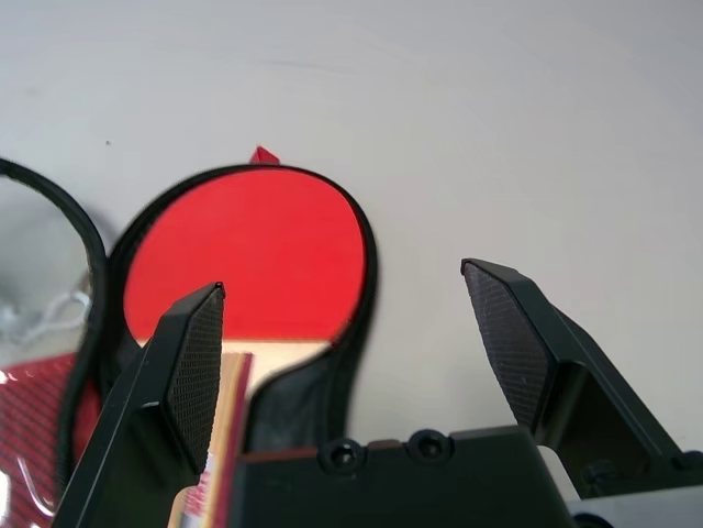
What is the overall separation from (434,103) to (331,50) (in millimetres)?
103

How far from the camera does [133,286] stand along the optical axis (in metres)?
0.233

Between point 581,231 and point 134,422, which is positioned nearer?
point 134,422

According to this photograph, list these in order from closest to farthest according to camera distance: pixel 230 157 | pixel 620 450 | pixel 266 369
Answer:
pixel 620 450 < pixel 266 369 < pixel 230 157

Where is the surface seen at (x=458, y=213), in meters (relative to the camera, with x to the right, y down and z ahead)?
(0.072, -0.031, 0.274)

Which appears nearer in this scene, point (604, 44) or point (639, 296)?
point (639, 296)

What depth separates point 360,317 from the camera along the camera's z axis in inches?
9.12

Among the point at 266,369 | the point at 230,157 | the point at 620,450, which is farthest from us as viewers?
the point at 230,157

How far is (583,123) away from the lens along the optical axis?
31.4 cm

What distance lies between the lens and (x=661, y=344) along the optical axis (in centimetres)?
22.9

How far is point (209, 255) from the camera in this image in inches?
9.55

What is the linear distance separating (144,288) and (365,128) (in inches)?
7.20

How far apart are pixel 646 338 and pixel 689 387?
29 millimetres

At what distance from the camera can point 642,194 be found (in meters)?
0.281

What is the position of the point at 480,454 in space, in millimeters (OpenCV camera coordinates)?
(20, 28, 63)

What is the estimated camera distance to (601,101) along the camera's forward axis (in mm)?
327

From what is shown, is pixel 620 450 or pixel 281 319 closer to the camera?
pixel 620 450

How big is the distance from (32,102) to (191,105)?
0.396 ft

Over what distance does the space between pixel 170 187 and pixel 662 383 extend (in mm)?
298

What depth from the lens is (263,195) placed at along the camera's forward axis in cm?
26.6

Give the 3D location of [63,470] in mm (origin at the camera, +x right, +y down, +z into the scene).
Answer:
(-125, 92, 189)

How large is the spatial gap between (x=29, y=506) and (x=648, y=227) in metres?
0.360

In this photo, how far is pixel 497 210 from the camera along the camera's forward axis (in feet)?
0.901
